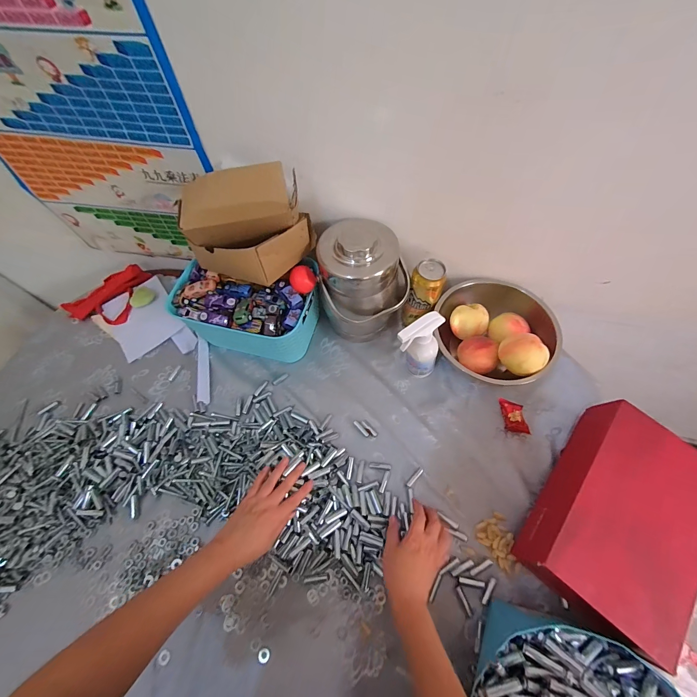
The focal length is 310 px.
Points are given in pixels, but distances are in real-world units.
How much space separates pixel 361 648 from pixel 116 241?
100.6cm

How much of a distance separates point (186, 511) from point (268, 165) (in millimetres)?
597

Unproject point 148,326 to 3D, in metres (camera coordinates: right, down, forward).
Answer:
(-0.476, -0.052, 0.749)

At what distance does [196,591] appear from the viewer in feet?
1.256

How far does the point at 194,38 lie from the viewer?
0.439 meters

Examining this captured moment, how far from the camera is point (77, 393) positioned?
0.680m

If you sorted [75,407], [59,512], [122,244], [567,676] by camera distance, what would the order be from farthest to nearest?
[122,244], [75,407], [59,512], [567,676]

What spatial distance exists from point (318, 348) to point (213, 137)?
42.9 centimetres

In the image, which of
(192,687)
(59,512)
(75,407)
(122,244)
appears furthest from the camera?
(122,244)

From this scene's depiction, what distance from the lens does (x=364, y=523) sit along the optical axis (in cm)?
52.2

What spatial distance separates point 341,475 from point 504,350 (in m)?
0.380

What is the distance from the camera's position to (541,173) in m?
0.610

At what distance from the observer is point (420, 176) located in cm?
63.9

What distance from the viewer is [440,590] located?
0.489 metres

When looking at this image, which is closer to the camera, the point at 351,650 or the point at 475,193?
the point at 351,650

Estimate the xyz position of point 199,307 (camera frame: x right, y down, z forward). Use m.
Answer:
(-0.295, -0.082, 0.622)

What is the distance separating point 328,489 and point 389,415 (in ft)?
0.588

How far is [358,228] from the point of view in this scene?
55.5 cm

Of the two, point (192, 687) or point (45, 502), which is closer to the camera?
point (192, 687)

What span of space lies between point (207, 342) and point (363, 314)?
37.3 cm

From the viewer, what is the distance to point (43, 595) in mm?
515

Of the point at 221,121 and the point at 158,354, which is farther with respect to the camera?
the point at 158,354

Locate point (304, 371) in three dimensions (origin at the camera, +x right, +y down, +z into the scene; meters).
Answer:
(-0.095, 0.050, 0.682)
